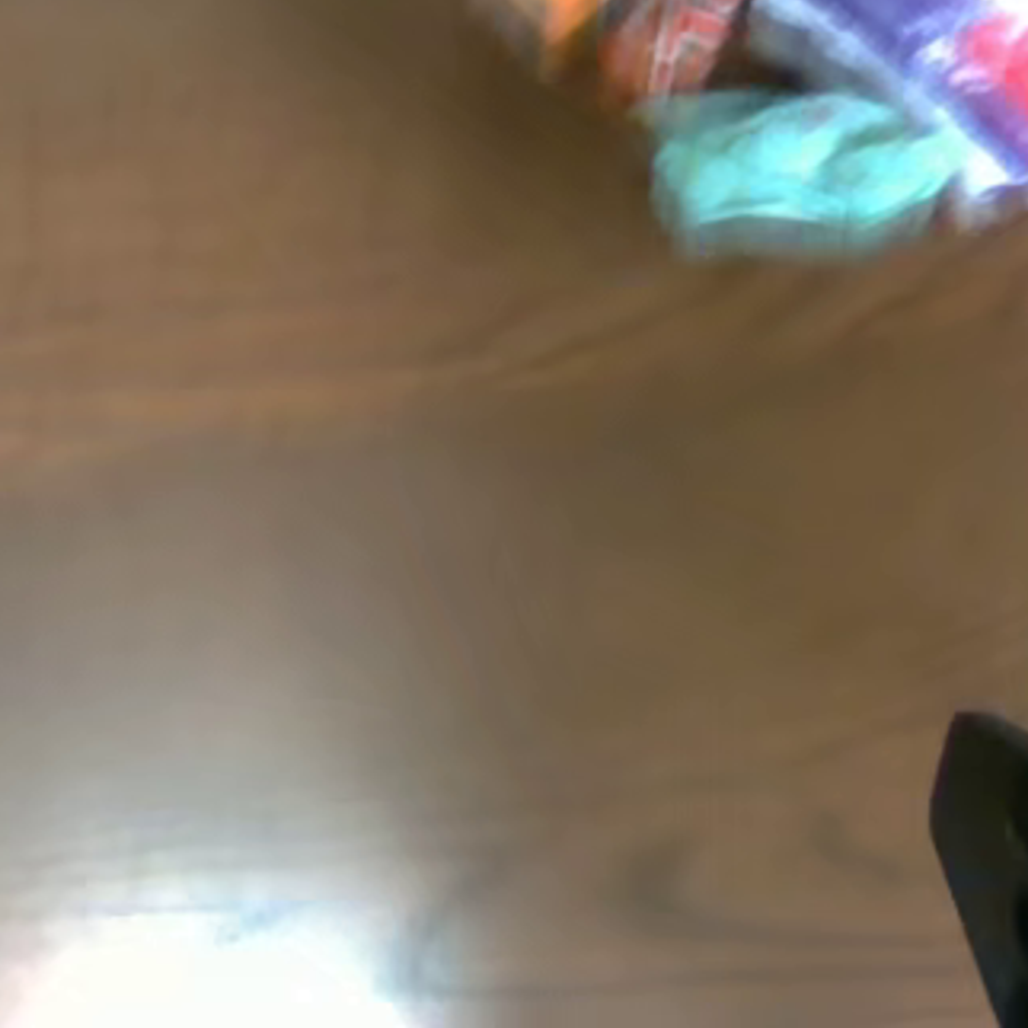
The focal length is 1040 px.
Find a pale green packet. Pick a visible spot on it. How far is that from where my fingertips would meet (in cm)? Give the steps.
Where the fingertips would meet: pixel (381, 830), depth ~ 9.5 cm
Pale green packet: pixel (809, 177), depth ~ 39.3 cm
Ahead = object depth - fingertip depth = 39.3 - 9.5 = 29.8 cm
Right of the fingertips ~ 16.2 cm
Down from the fingertips ~ -13.8 cm
Straight-line distance = sqrt(ahead**2 + right**2 + down**2) = sqrt(29.8**2 + 16.2**2 + (-13.8)**2) = 36.6 cm
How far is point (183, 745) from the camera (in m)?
0.39
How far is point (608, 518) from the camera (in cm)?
40.9
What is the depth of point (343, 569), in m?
0.40
